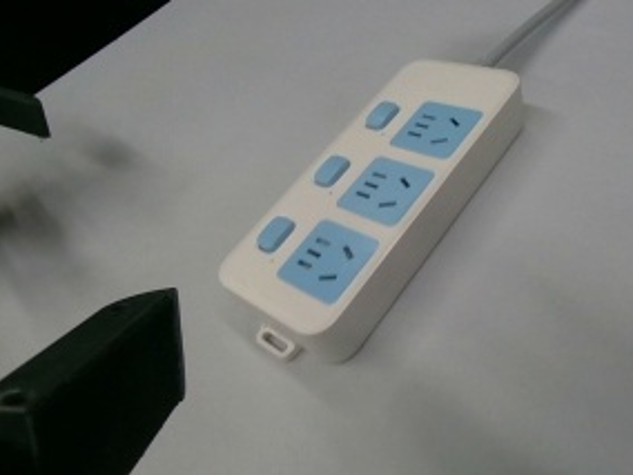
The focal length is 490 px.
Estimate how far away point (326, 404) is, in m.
0.20
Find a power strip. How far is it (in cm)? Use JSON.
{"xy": [373, 201], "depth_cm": 21.5}
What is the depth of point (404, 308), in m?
0.21
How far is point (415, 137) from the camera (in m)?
0.23
